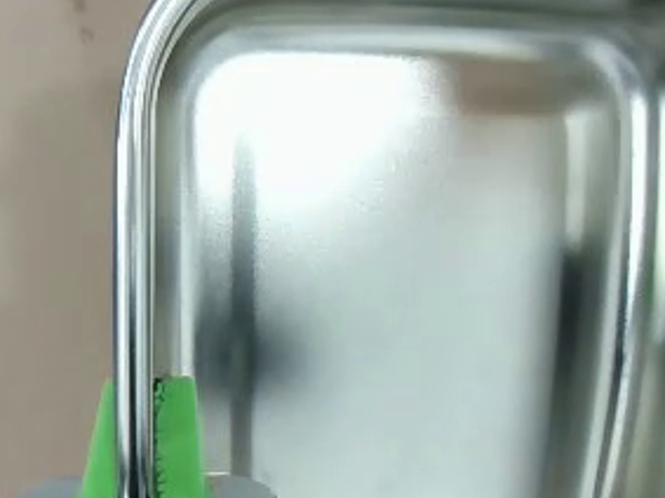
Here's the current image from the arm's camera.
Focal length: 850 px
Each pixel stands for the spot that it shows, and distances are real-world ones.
Tell me the distance between the point at (x=15, y=266) and the point at (x=417, y=104).
around 7.6 in
How far into the scene is the point at (x=374, y=109), counting from the camera?
around 6.9 in
i need the depth for the point at (x=513, y=106)
around 7.2 in
Does the point at (x=15, y=266) fall at a range of less than 5 in from the camera?
no
